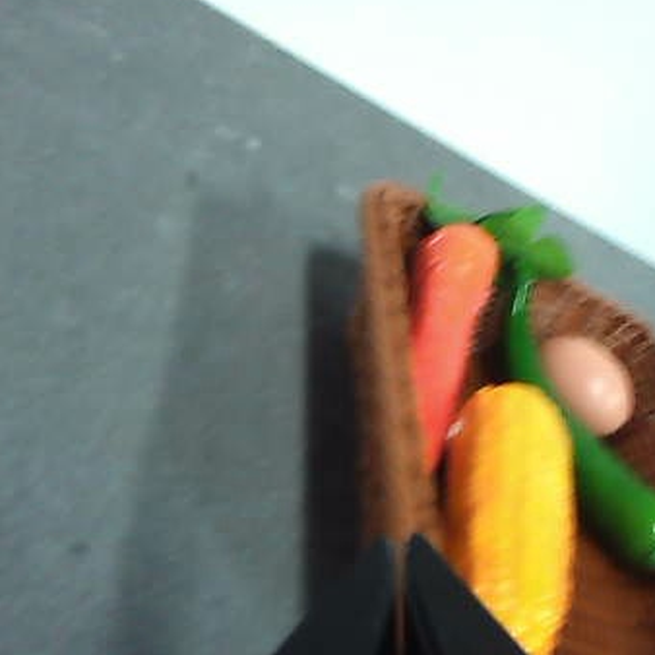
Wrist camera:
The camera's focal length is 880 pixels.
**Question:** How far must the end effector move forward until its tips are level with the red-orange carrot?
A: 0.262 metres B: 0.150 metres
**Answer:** A: 0.262 metres

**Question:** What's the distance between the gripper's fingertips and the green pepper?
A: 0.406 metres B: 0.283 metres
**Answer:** B: 0.283 metres

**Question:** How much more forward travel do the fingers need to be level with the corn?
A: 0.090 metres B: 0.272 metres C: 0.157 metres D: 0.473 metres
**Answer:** C: 0.157 metres

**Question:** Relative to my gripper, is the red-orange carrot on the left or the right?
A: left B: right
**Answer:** B: right

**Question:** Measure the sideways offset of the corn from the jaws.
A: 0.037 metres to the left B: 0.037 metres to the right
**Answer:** B: 0.037 metres to the right

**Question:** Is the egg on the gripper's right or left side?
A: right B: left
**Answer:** A: right

